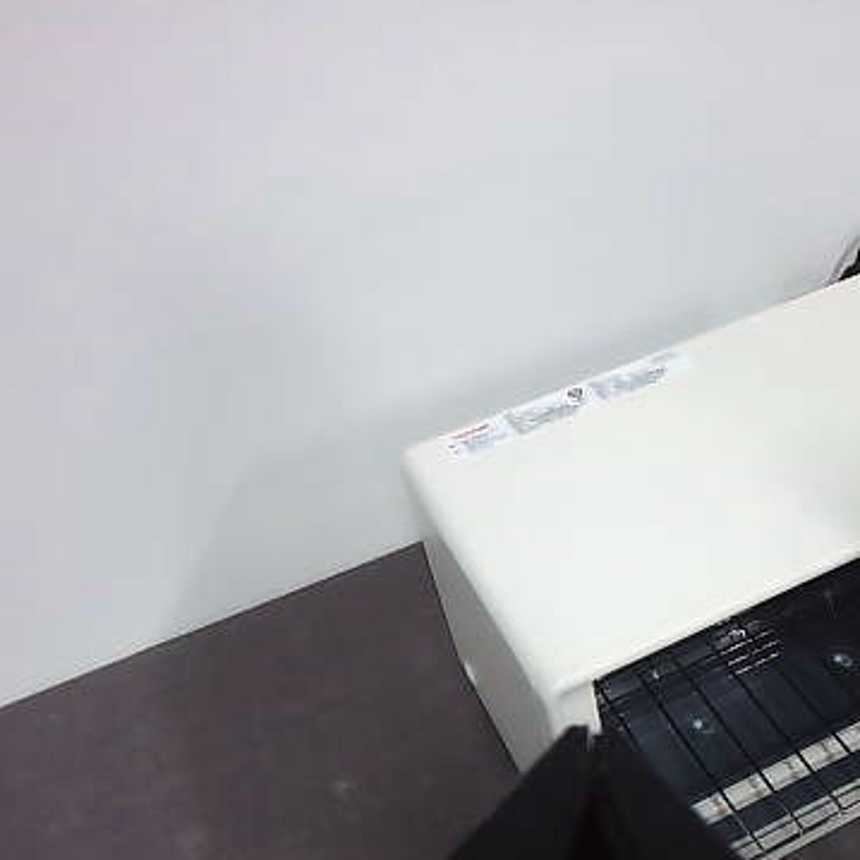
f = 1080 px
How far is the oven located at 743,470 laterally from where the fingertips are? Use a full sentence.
The left/right gap between the gripper fingers and the oven located at 743,470 measures 7.7 cm to the right.
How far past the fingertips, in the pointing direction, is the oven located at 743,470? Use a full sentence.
Depth-wise, along the approach, the oven located at 743,470 lies in front of the fingers by 42.3 cm.
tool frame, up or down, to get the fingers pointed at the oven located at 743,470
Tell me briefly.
The gripper should go down.
